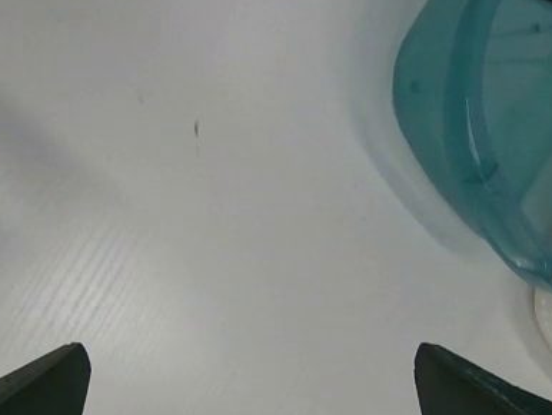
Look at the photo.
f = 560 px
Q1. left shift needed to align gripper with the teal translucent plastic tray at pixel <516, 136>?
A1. no

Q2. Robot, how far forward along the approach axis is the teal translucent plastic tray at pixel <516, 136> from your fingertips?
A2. 0.297 m

